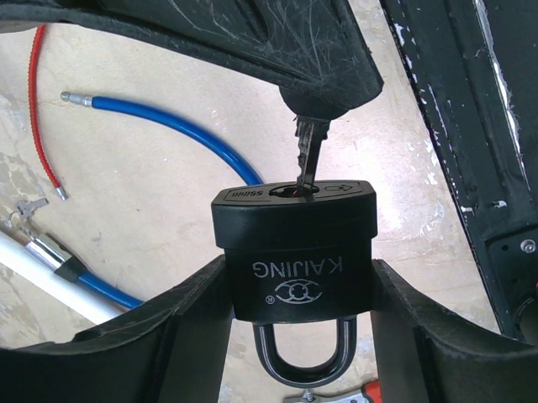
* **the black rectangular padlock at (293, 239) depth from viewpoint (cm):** 11.7
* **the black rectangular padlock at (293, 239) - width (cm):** 5.0
